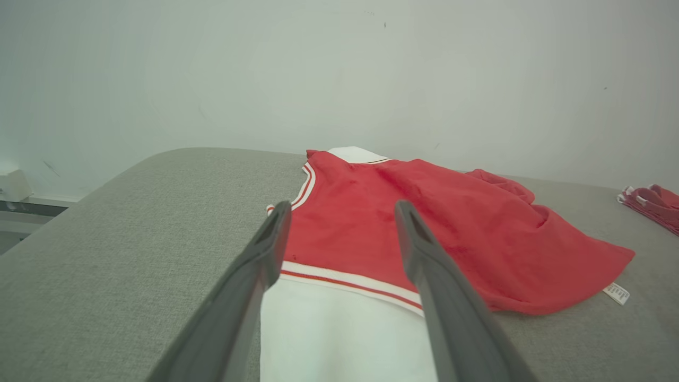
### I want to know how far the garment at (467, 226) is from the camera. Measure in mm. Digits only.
271

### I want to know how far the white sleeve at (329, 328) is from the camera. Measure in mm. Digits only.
199

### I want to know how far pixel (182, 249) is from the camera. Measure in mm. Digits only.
250

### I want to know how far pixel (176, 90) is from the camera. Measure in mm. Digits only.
596

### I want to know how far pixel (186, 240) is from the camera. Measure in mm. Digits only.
261

